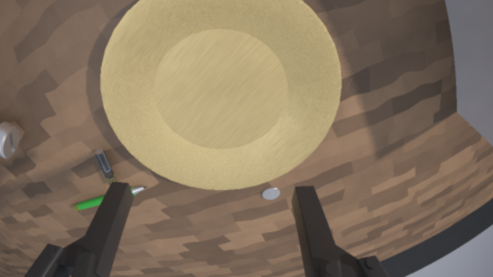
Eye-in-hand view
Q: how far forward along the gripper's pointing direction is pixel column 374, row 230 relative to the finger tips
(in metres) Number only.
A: 0.117
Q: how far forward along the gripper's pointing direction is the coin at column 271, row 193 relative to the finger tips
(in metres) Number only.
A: 0.111
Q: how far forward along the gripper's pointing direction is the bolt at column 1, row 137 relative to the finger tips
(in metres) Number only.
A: 0.076
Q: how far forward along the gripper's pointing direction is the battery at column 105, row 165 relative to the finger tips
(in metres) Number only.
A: 0.099
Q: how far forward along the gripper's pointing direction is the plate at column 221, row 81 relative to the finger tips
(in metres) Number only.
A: 0.108
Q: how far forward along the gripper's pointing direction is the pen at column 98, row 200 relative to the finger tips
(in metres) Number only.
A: 0.100
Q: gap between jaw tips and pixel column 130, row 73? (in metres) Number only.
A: 0.121
